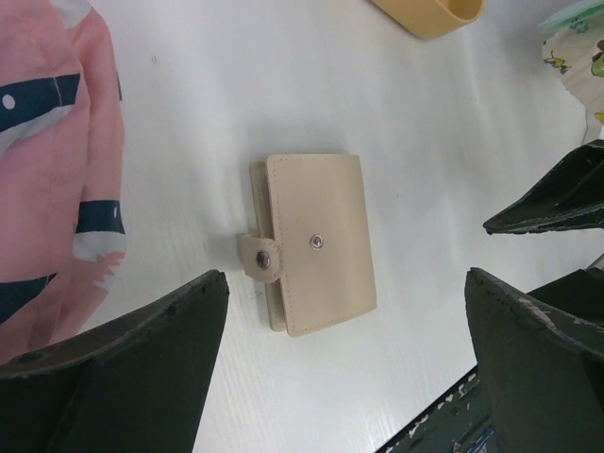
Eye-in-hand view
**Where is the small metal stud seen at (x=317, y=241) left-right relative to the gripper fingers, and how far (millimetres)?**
left: 17

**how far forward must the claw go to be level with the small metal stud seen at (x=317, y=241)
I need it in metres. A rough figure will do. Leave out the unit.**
0.07

